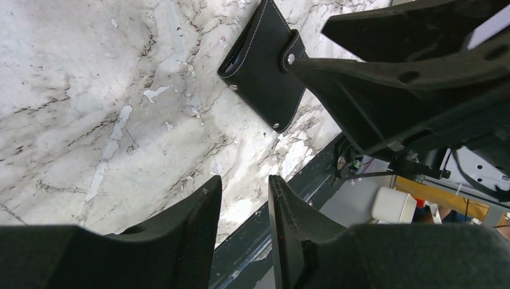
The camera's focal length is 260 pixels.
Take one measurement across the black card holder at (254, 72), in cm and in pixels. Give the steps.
Real span ≈ 8.3 cm
Edges: (249, 104), (296, 30)
Span in the image = sqrt((296 - 249)^2 + (104 - 30)^2) = 88 px
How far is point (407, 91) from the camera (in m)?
0.14
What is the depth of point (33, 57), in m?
0.12
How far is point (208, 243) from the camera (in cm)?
10.8
